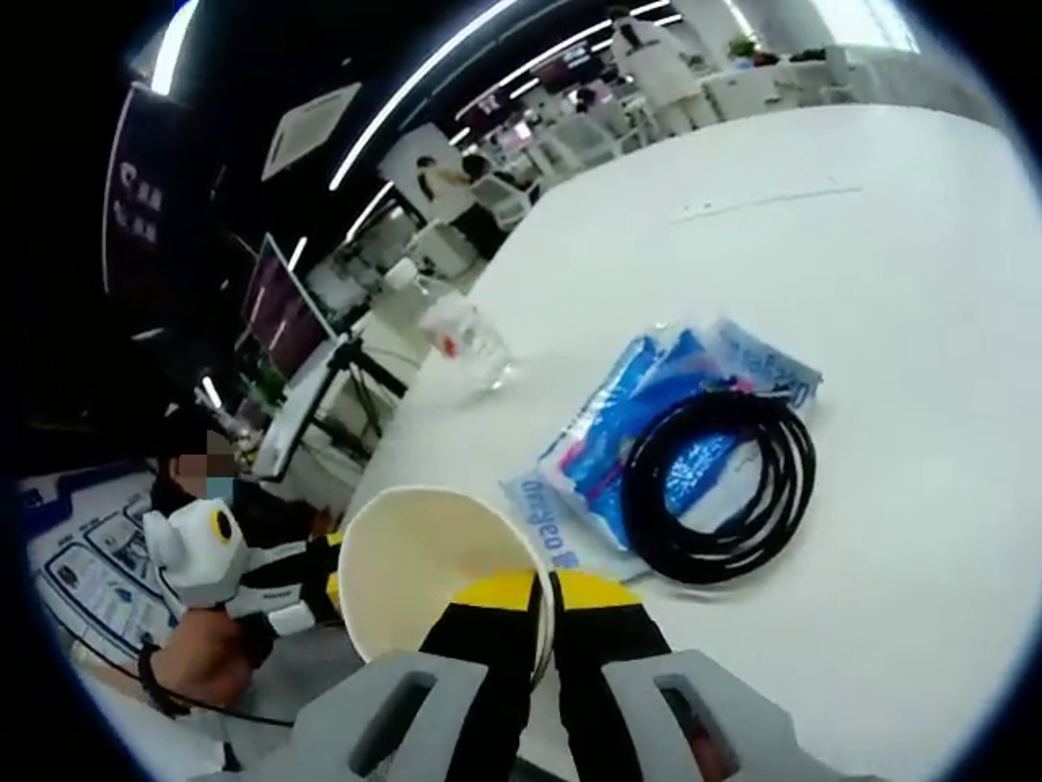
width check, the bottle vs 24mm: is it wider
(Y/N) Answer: Y
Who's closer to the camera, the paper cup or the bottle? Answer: the paper cup
